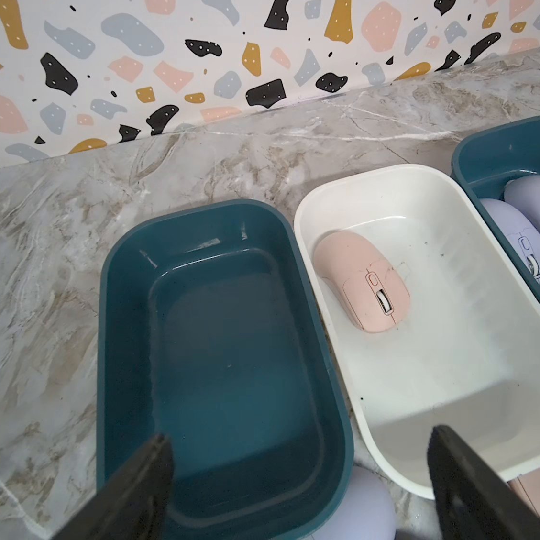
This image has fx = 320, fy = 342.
Compute the distance between the fingertips and the white bin seen at (473, 367). Reply in plain English.
=> That's about 25.3 centimetres.
